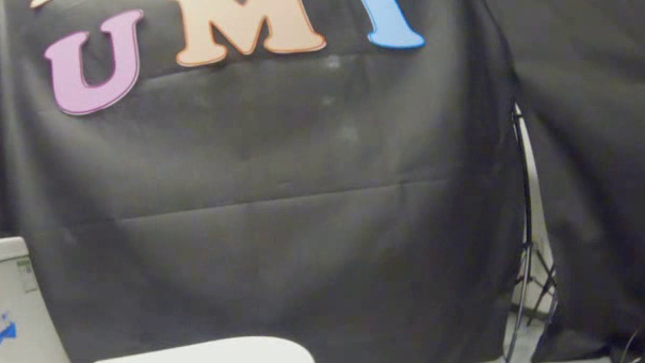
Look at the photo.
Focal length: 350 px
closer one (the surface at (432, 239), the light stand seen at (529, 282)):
surface at (432, 239)
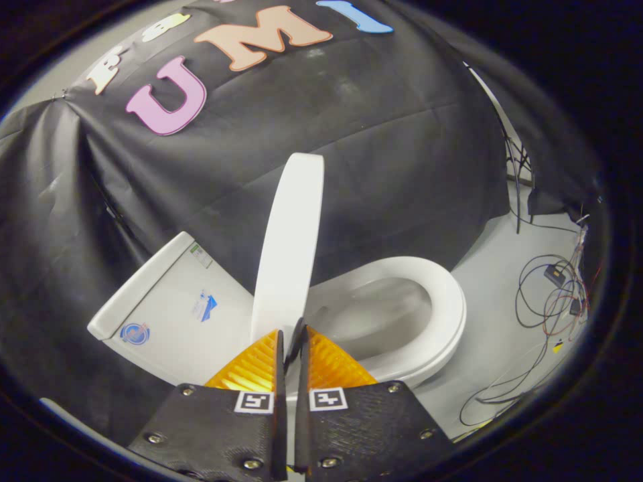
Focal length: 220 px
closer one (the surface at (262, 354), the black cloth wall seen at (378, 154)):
surface at (262, 354)
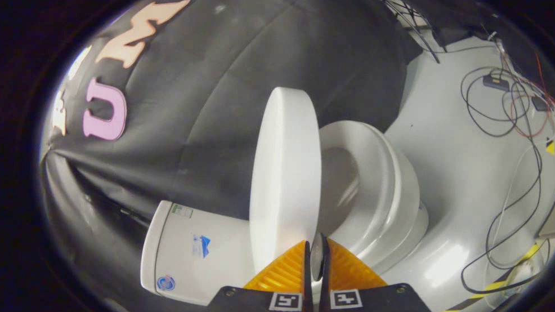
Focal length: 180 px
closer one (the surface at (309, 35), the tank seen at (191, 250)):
tank seen at (191, 250)
